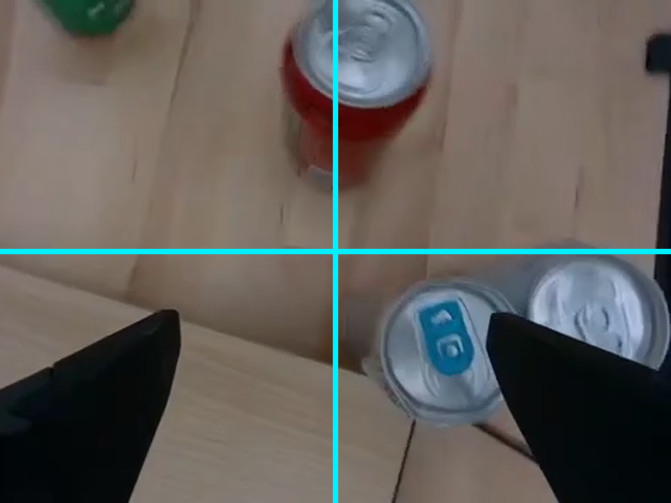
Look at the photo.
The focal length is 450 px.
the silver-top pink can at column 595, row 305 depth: 17.4 centimetres
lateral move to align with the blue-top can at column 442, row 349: right by 4.0 centimetres
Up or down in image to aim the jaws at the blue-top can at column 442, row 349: down
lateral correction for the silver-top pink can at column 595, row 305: right
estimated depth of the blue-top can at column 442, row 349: 15.7 centimetres
